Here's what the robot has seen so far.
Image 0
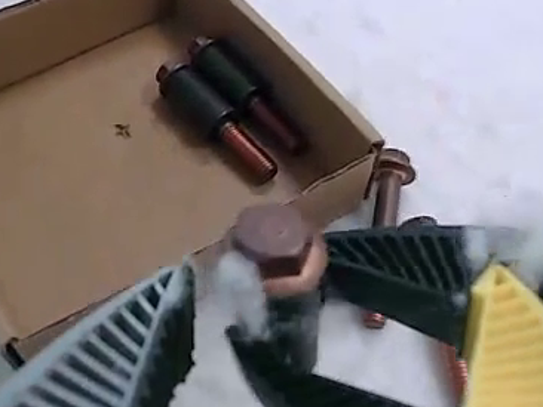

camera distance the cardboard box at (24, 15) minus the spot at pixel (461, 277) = 156 millimeters.
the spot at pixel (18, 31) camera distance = 303 millimeters.
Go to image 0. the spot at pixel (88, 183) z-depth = 288 millimeters.
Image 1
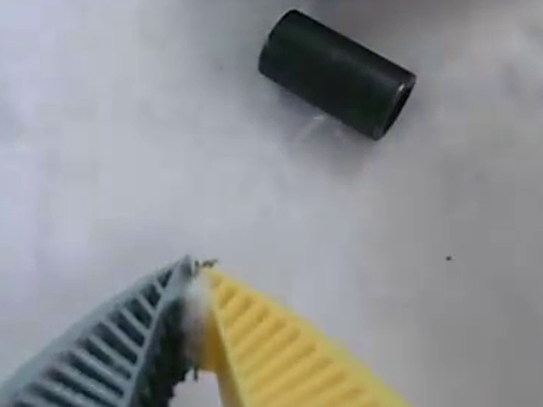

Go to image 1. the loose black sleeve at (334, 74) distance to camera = 163 millimeters.
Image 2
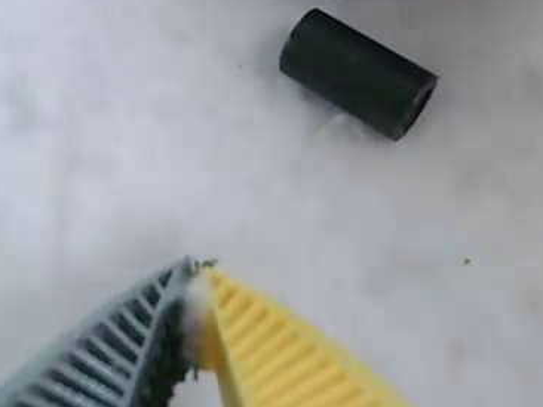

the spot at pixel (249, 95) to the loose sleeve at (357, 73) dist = 32 millimeters.
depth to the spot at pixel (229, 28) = 187 millimeters.
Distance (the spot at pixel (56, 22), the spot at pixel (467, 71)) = 119 millimeters.
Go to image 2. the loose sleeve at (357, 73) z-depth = 163 millimeters.
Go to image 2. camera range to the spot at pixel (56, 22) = 195 millimeters.
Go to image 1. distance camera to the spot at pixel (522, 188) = 165 millimeters.
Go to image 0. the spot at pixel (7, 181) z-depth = 289 millimeters.
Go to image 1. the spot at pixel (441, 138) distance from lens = 171 millimeters.
